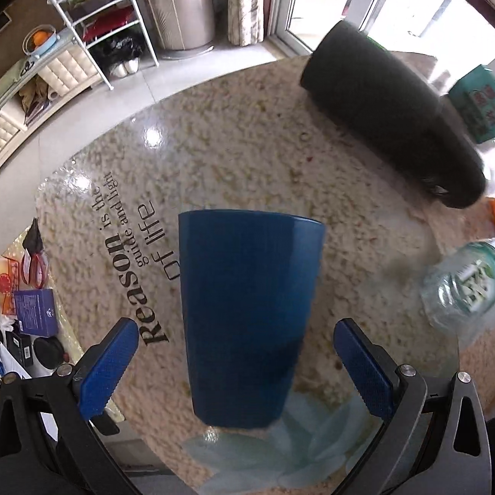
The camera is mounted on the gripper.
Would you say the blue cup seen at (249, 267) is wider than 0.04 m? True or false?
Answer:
true
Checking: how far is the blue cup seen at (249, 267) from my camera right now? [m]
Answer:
~0.091 m
